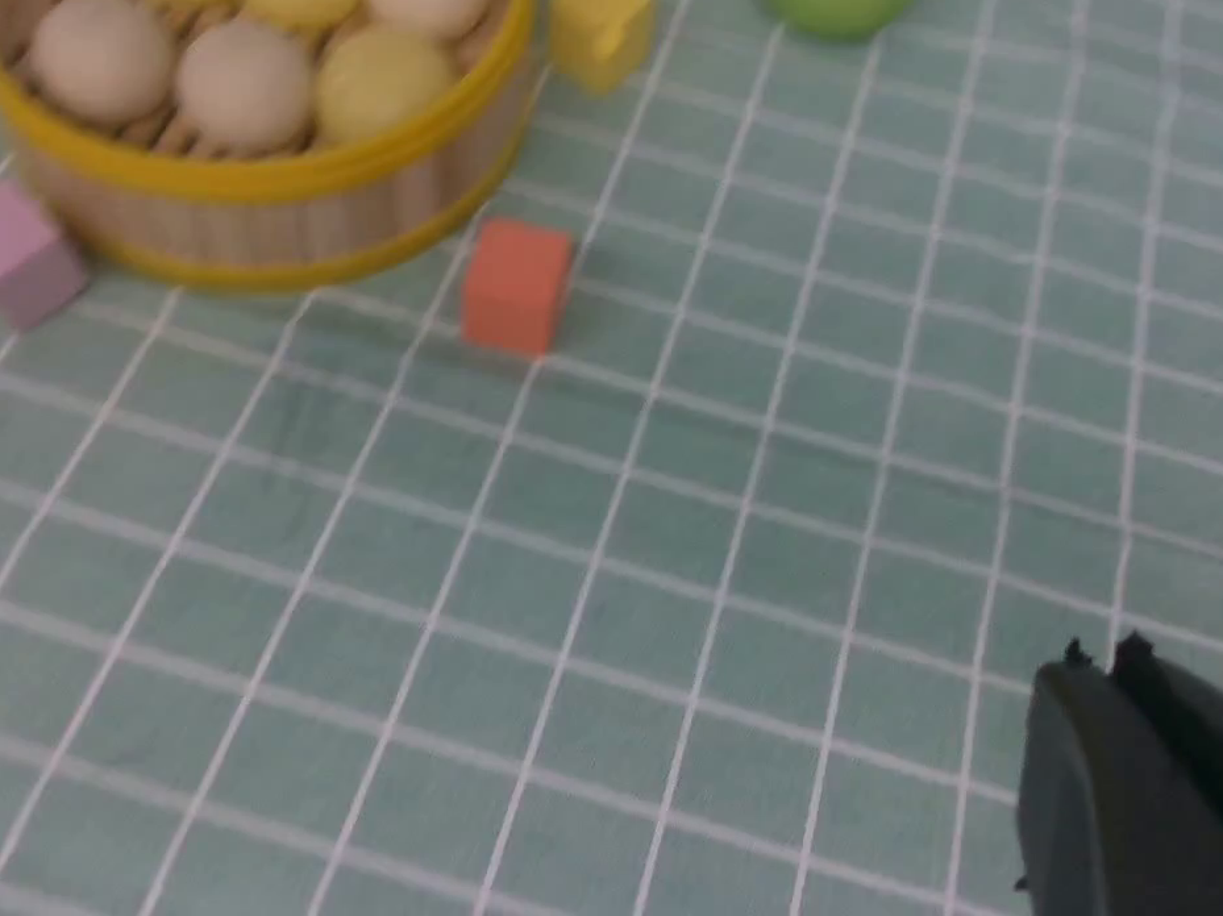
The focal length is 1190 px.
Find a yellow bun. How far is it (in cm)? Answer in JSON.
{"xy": [389, 71], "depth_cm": 45.3}
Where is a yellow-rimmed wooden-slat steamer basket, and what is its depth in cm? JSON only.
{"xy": [295, 220], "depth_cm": 44.5}
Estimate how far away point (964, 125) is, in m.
0.55
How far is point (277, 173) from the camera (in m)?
0.42
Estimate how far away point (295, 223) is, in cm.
44.6
